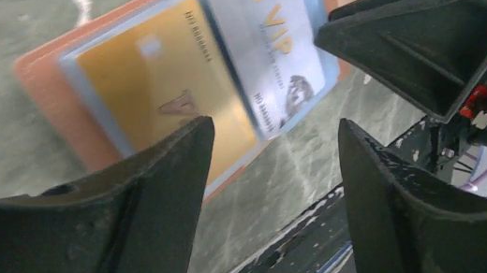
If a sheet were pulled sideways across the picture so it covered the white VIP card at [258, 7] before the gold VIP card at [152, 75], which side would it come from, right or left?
Right.
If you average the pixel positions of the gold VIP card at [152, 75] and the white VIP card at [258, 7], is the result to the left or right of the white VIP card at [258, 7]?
Left.
